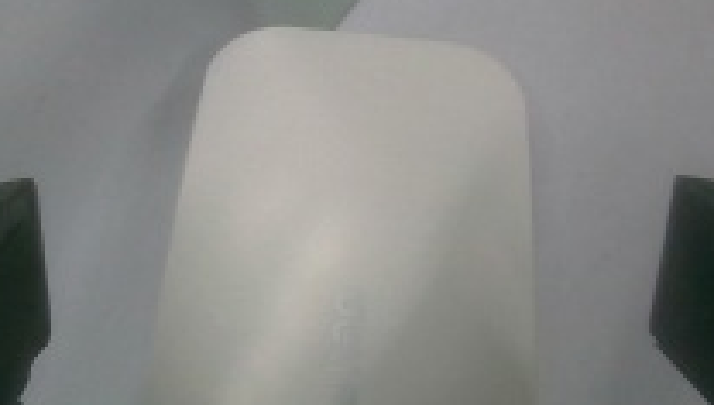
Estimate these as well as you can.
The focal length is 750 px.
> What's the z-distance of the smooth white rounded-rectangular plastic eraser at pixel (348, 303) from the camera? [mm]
Maybe 124 millimetres.
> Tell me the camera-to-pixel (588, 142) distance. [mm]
About 170 millimetres.
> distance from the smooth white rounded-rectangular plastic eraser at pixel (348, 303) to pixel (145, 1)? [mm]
97 millimetres or so.
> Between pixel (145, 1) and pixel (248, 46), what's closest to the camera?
Pixel (248, 46) sits closer.
